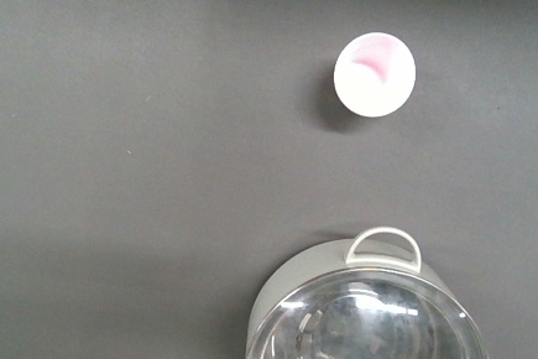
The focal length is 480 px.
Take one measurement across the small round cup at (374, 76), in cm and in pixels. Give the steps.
Actual size: about 8.3 cm
Opposite edges: (374, 32), (374, 116)
Size in pixels = 116 - 32 = 84 px
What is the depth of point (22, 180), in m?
0.57
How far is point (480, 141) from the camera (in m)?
0.54
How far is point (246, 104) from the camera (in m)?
0.54
